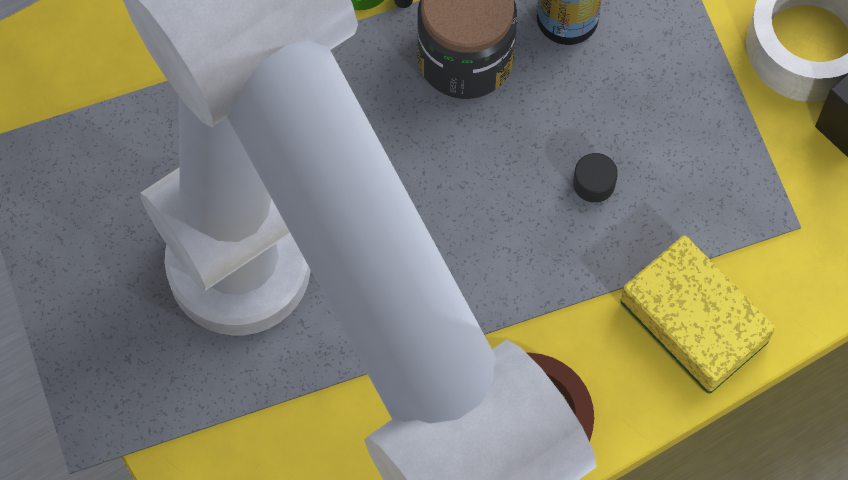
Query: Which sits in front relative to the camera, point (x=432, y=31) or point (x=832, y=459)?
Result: point (x=432, y=31)
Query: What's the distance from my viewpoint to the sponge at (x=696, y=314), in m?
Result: 1.78 m
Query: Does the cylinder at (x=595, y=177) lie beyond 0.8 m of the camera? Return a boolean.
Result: true
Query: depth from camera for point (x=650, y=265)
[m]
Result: 1.80 m
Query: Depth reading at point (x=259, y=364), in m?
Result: 1.81 m
